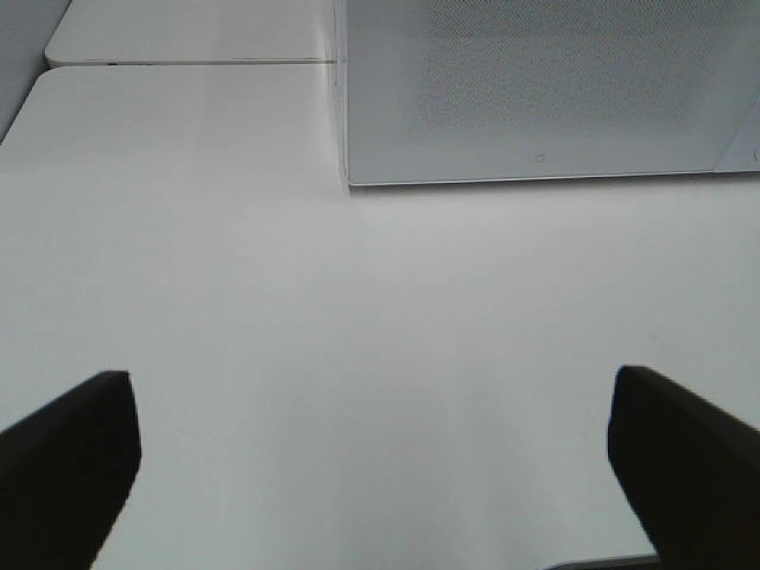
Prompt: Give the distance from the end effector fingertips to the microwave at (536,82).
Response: 39.7 cm

